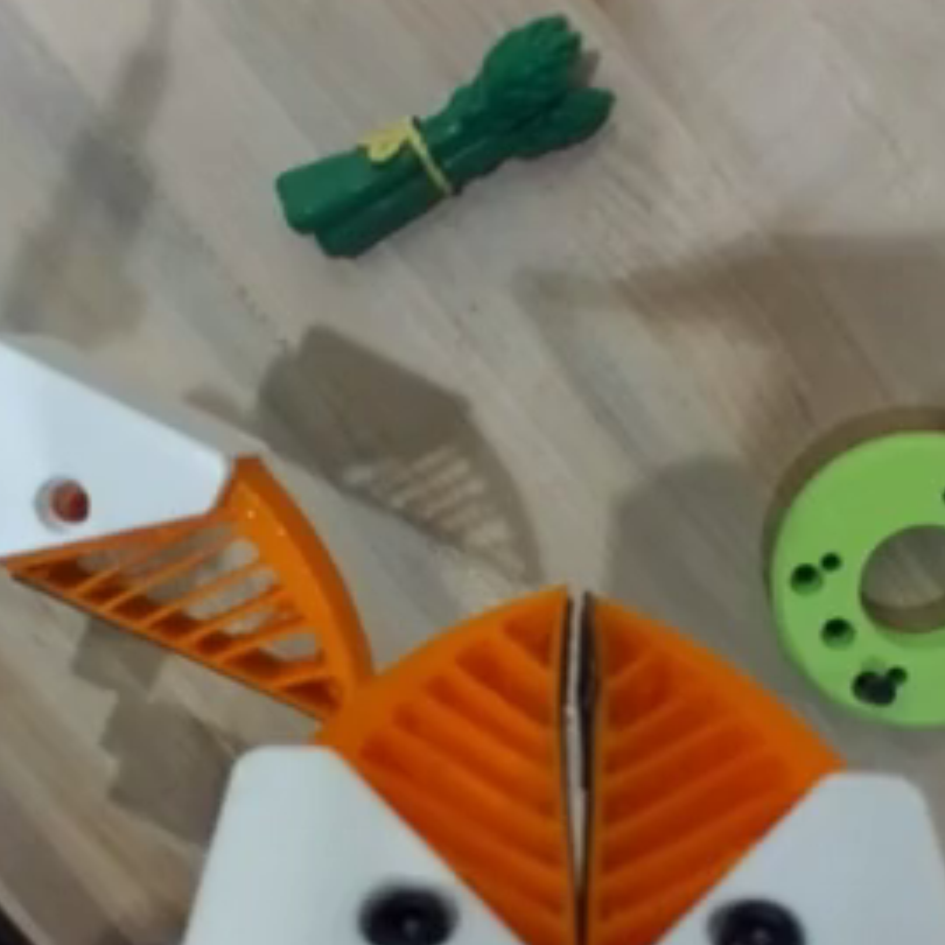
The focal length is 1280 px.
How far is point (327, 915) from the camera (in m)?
0.116
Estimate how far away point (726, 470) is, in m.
0.395
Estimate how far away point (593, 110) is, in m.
0.364
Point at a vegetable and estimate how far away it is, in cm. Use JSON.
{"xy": [446, 134], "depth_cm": 36.2}
